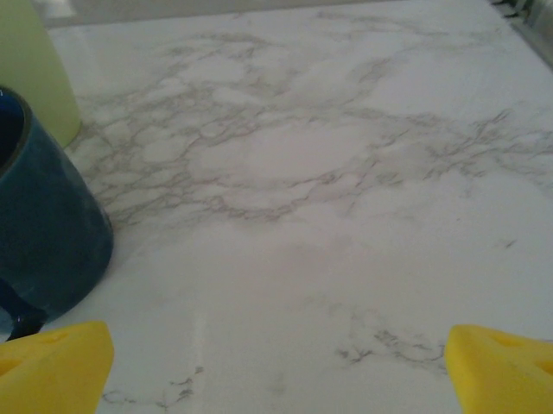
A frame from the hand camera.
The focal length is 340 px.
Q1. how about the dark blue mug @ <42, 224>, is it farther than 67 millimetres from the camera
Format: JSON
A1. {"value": true}

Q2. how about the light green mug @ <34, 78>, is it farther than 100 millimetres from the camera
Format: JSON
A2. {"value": true}

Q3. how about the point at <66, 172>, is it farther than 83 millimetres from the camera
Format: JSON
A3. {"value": true}

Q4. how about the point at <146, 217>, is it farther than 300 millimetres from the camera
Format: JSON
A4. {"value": false}

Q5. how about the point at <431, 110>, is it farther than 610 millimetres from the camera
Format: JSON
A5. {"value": false}

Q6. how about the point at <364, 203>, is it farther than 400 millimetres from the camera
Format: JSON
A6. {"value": false}

